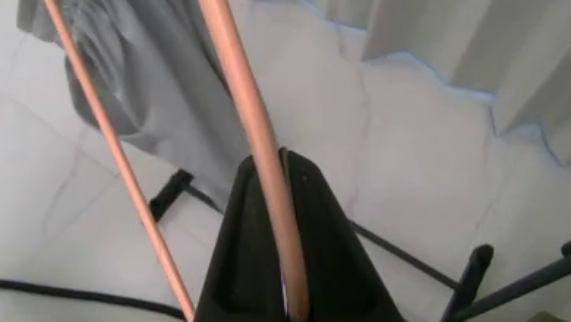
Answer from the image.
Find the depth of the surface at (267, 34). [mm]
1503 mm
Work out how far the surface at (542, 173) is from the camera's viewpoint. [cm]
132.5 cm
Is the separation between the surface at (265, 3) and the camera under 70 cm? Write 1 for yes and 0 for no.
0
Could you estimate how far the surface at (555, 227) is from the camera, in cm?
125.1 cm
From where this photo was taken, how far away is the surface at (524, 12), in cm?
117.6 cm
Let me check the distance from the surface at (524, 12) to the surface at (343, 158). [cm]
54.2 cm
